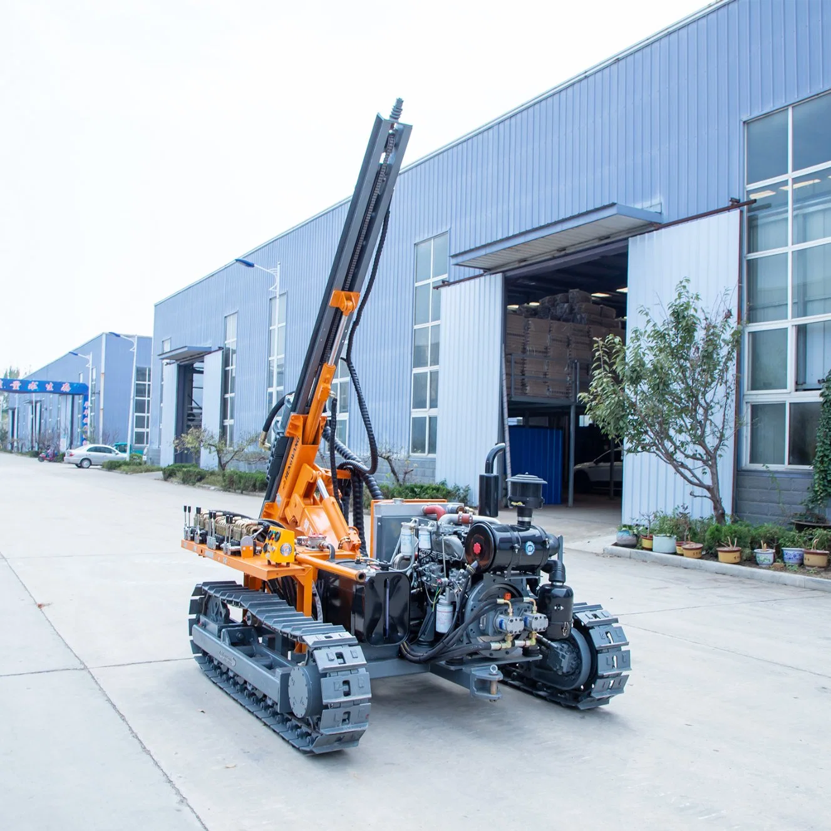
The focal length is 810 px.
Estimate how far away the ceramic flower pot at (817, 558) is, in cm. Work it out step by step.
Opposite edges: (803, 559), (828, 559)
Actual span ≈ 36.0 cm
Span in pixels = 828 - 803 = 25 px
Distance from the camera = focal length * actual span / span in pixels = 810 * 36.0 / 25 = 1166.4 cm
